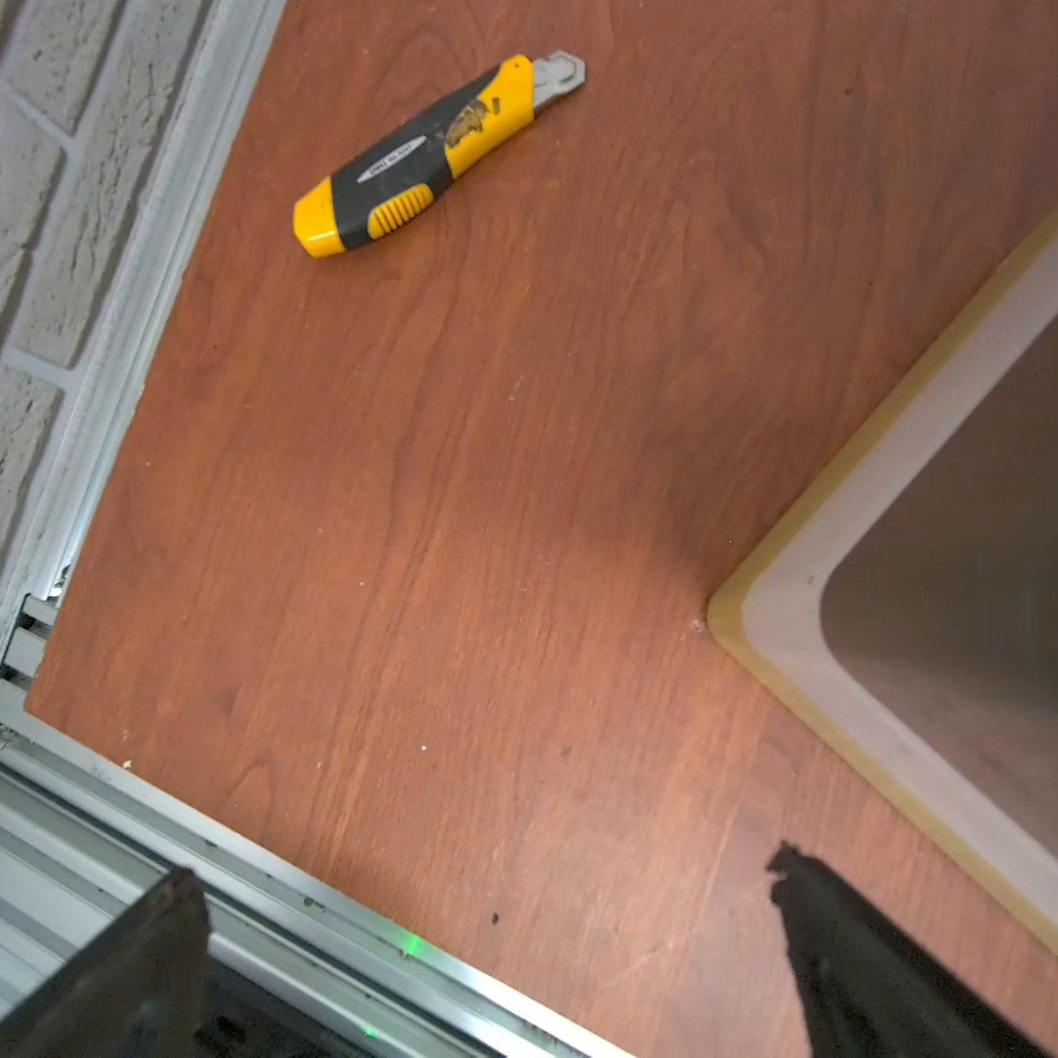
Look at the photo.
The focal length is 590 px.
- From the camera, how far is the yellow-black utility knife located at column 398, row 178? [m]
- 0.29 m
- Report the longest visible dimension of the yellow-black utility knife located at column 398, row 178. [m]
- 0.16 m
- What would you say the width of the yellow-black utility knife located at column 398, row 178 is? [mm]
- 33 mm
